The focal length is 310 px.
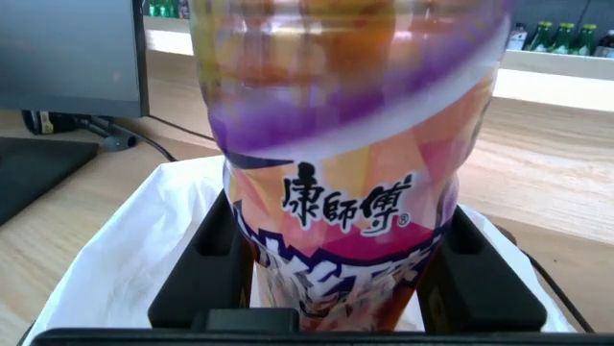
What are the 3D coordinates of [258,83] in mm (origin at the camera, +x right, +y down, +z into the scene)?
(-8, -16, 56)

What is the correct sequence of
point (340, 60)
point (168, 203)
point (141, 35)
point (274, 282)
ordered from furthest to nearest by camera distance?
point (141, 35)
point (168, 203)
point (274, 282)
point (340, 60)

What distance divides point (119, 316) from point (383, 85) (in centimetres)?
16.2

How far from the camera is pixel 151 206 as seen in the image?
6.27 inches

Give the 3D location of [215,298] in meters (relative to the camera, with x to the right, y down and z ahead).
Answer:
(-0.019, 0.027, 0.068)

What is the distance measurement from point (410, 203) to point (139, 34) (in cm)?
31.9

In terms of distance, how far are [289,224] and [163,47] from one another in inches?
11.32

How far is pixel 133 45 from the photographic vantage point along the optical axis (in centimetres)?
29.3

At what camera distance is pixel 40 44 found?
29.5 centimetres

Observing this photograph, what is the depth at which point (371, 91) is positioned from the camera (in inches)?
2.08

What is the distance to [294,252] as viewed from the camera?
0.236 feet

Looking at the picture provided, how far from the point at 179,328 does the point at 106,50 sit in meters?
0.32

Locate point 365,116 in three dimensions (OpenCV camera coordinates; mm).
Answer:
(11, -10, 55)

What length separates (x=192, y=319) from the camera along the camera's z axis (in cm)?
6.3

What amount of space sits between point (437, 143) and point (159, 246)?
0.15m

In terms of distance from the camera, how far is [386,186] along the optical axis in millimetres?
62

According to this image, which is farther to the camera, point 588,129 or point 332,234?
point 588,129

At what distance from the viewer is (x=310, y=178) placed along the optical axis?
61 mm

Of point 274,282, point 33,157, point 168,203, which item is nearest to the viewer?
point 274,282

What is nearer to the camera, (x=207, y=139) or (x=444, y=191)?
(x=444, y=191)

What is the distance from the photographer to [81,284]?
13.3 centimetres

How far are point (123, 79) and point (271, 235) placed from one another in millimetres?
302
